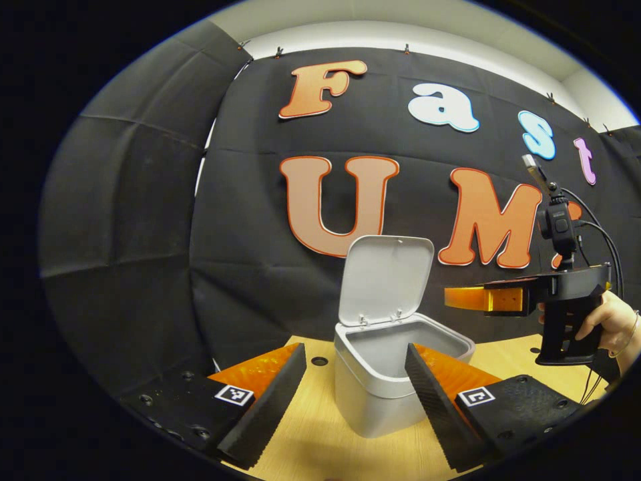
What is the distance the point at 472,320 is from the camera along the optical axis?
590mm

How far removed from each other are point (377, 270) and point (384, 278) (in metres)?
0.030

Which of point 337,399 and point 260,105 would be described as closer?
point 337,399

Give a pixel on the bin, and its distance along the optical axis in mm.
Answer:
(374,394), 241 mm

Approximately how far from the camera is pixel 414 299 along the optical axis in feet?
1.490

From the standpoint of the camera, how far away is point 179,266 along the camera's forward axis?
606 millimetres

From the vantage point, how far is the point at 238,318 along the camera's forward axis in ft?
2.385

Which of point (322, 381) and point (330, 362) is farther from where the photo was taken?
point (330, 362)

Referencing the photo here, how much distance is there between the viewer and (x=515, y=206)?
18.27 inches

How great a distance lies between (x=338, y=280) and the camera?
68.8 cm

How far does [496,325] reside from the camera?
570mm

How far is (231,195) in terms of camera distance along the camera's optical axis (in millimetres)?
651

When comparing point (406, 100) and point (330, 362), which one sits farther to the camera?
point (330, 362)

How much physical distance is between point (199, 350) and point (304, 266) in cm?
58.0

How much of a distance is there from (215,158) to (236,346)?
0.803m

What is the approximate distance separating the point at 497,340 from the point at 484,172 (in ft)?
2.596

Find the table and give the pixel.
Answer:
(328, 447)

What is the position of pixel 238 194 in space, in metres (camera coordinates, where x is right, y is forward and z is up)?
(-0.272, 0.653, 0.168)

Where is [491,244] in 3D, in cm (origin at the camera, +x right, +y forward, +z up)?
(52.5, 50.7, -0.9)
